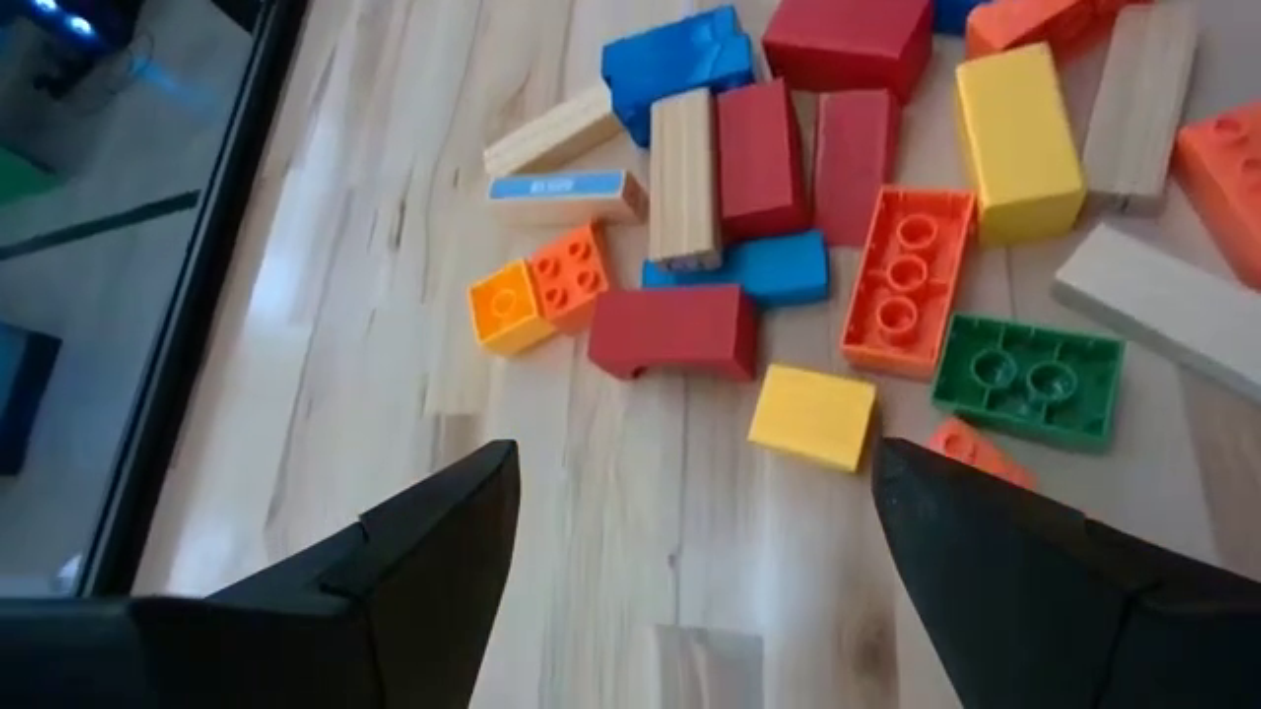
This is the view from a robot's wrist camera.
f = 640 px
Tell me the distance from the viewpoint to the orange brick seen at 1218,144. Report lengths in m. Answer: 0.197m, roughly.
Tell me the distance from the viewpoint to the blue block seen at 777,266. Report lengths in m. Answer: 0.248m, roughly.
Tell me the distance from the viewpoint to the small red block seen at 763,199. Report lengths in m. Answer: 0.243m, roughly.
Tell me the distance from the viewpoint to the yellow cube seen at 1021,158. Report lengths in m. Answer: 0.210m, roughly.
How much jaw opening does the small red block seen at 763,199 require (m)? Answer: About 0.031m.
So how long's the yellow cube seen at 1021,158 (m)? Answer: Best guess, 0.067m.
